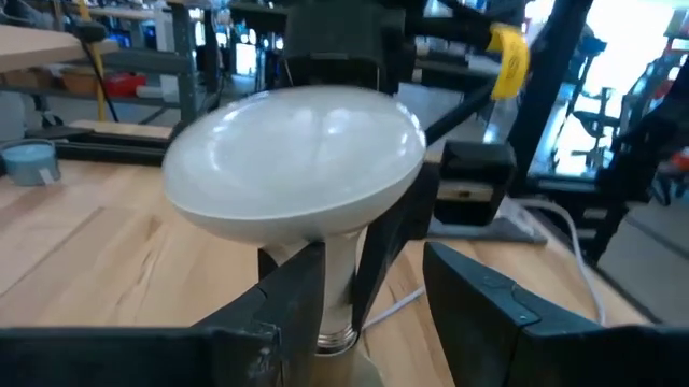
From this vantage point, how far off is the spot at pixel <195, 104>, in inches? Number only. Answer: 74
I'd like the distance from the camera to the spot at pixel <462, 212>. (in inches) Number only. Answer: 9
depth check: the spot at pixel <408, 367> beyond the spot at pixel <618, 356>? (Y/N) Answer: Y
